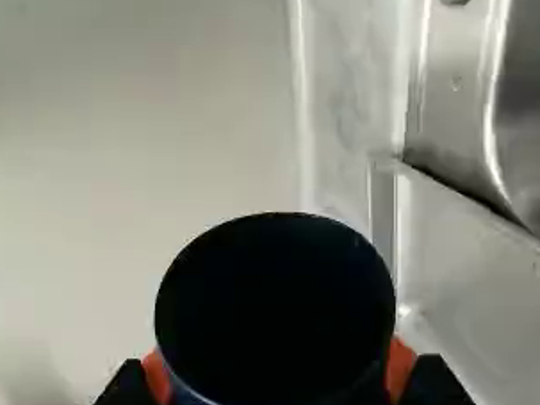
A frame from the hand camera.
**Estimate the real-world distance between the spot at pixel (x=56, y=81) and the spot at pixel (x=482, y=200). Answer in cm.**
35.9 cm

**closer one? the spot at pixel (x=392, y=200) / the spot at pixel (x=113, y=33)**
the spot at pixel (x=113, y=33)

**Is the spot at pixel (x=412, y=82) nearer the camera than the spot at pixel (x=482, y=200), or is it the reverse?**
the spot at pixel (x=482, y=200)

**what is distance of the spot at pixel (x=56, y=81) to the camera
Answer in cm.**
37.3 cm

**Please report the distance between the lens and the spot at pixel (x=489, y=300). Answer in cm.**
33.7 cm

**Estimate the camera's range to the spot at pixel (x=368, y=131). Answer in cm.**
43.5 cm

**If I drew a straight line from the spot at pixel (x=489, y=300) to the spot at pixel (x=412, y=82), how long would it be? Answer in cm.**
20.2 cm

